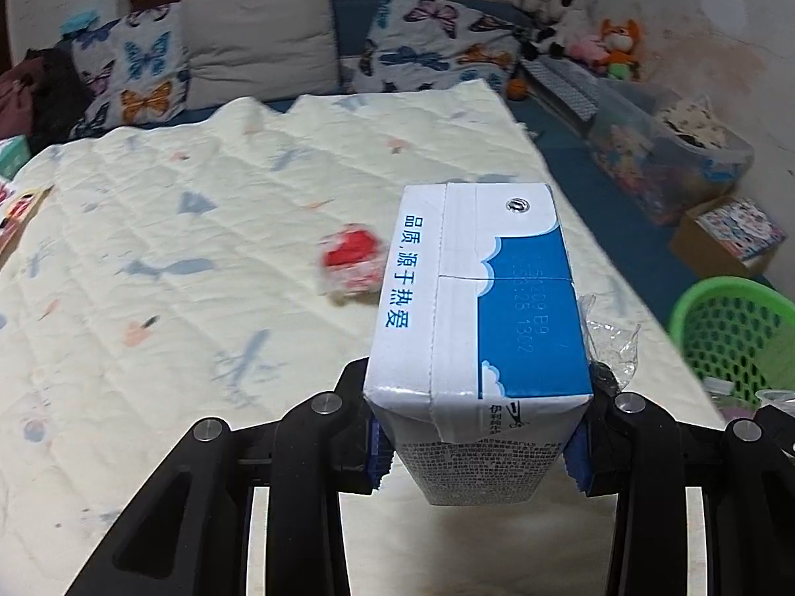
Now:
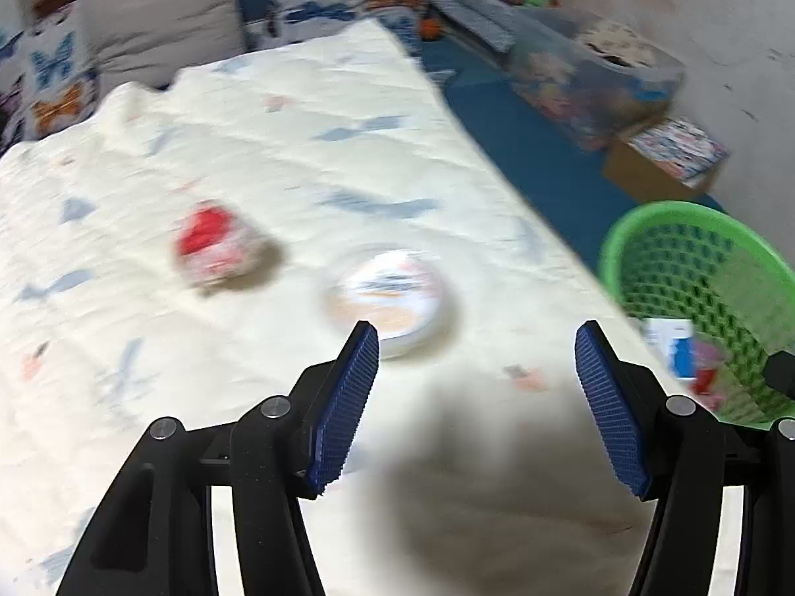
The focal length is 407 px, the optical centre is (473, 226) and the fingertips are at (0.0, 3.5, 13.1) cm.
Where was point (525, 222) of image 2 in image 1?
[615, 281]
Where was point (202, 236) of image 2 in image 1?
[353, 253]
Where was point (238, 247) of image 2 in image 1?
[381, 267]
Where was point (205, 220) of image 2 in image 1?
[354, 239]
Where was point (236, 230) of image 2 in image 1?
[381, 253]
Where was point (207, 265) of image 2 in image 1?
[354, 278]
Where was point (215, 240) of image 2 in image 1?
[365, 258]
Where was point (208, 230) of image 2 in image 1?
[358, 249]
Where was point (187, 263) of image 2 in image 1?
[332, 273]
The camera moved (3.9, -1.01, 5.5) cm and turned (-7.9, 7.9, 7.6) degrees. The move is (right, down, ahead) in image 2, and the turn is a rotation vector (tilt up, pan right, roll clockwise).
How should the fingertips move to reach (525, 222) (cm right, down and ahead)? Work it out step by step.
Same point in image 1: (615, 281)
Lens distortion: too large to triangulate
Estimated depth ≈ 30.2 cm
Right of the camera = (x − centre x) × depth ÷ focal length = (525 − 473) × 30.2 ÷ 407 = 3.9 cm
Down from the camera = (y − centre y) × depth ÷ focal length = (222 − 226) × 30.2 ÷ 407 = -0.3 cm
From the fingertips = (right, down, depth) − fingertips = (3.9, -0.3, 30.2) − (0.0, 3.5, 13.1) = (3.9, -3.8, 17.1) cm
Between the fingers? no
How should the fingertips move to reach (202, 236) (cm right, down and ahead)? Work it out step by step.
Same point in image 1: (353, 253)
Lens distortion: too large to triangulate
Estimated depth ≈ 19.5 cm
Right of the camera ≈ -15.5 cm
Down from the camera ≈ 0.6 cm
From the fingertips = (right, down, depth) − fingertips = (-15.5, 0.6, 19.5) − (0.0, 3.5, 13.1) = (-15.5, -2.9, 6.4) cm
Between the fingers? no
